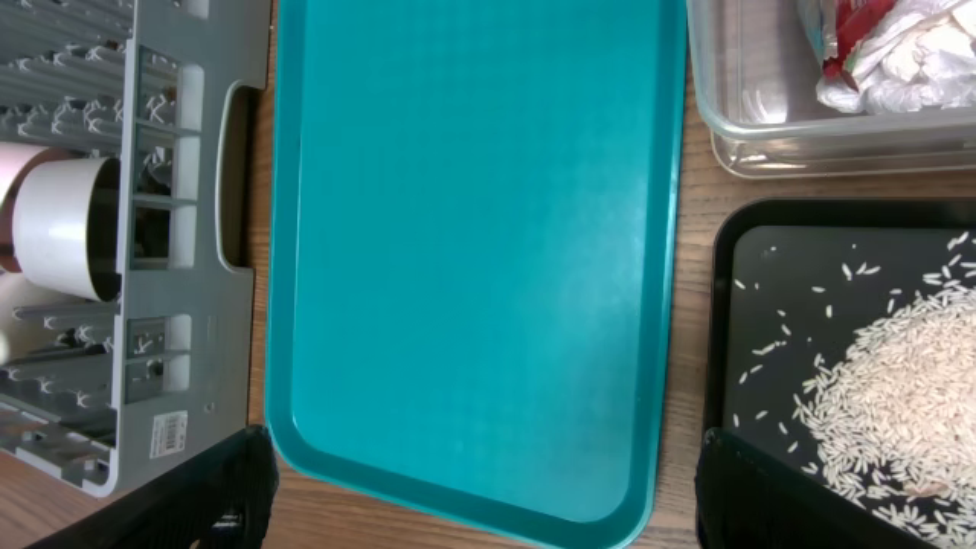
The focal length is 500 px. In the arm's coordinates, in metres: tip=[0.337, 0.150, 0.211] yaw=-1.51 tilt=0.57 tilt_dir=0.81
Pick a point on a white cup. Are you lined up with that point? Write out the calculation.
White cup: pixel (66, 211)
Where the gripper would land: (631, 325)
Gap right in the picture ≈ -0.375 m
Gap up in the picture ≈ 0.072 m
Picture right, in the arm's axes = (cos(yaw), sin(yaw)) = (cos(-1.51), sin(-1.51)) = (0.061, -0.998)
Picture up, in the arm's axes = (-sin(yaw), cos(yaw)) = (0.998, 0.061)
Move = gap right × picture right + gap up × picture up = -0.375 × (0.061, -0.998) + 0.072 × (0.998, 0.061) = (0.049, 0.379) m
New position = tip + move = (0.337, 0.150) + (0.049, 0.379) = (0.386, 0.529) m
Length of the move = √(0.049² + 0.379²) = 0.382 m
Lined up (within 0.02 m)? 0.382 ≥ 0.02, so no
